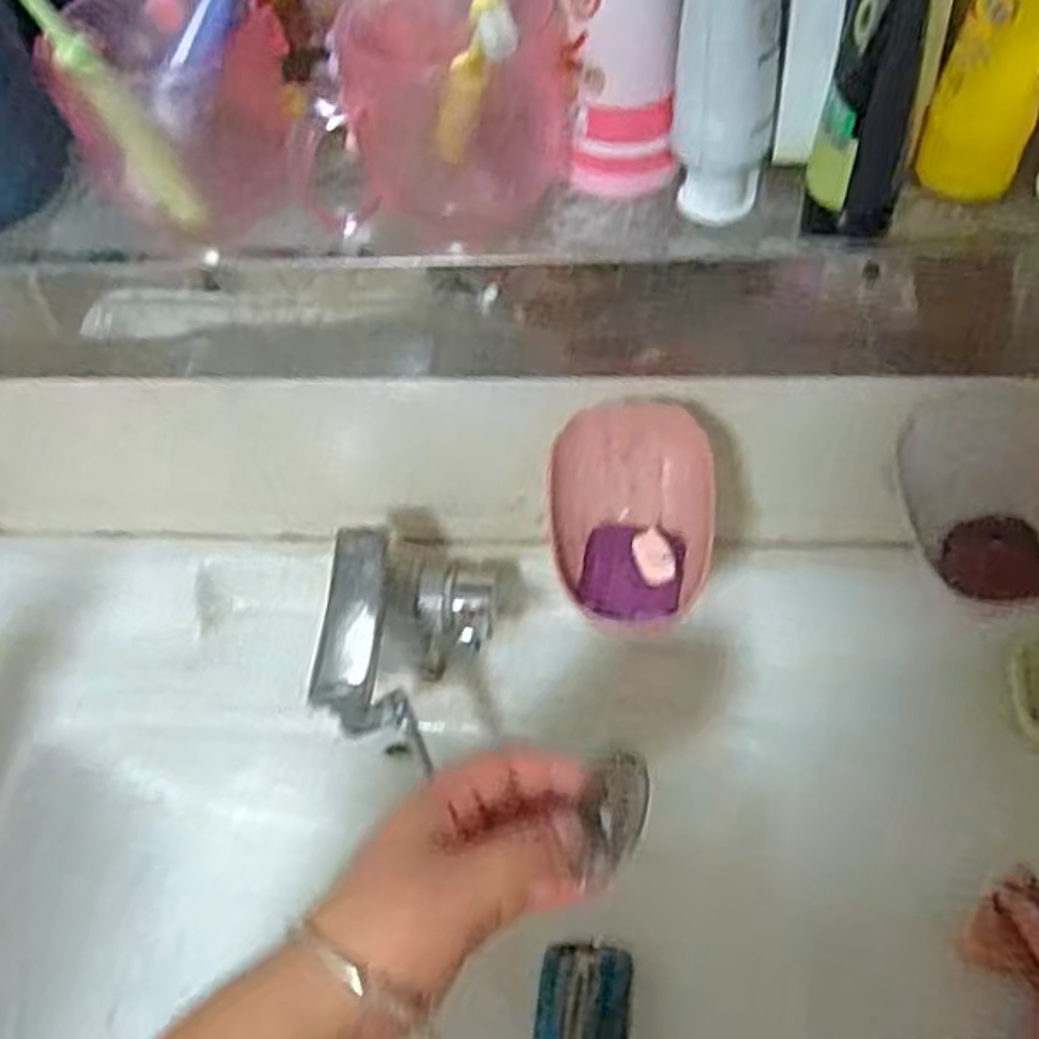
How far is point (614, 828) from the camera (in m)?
0.396
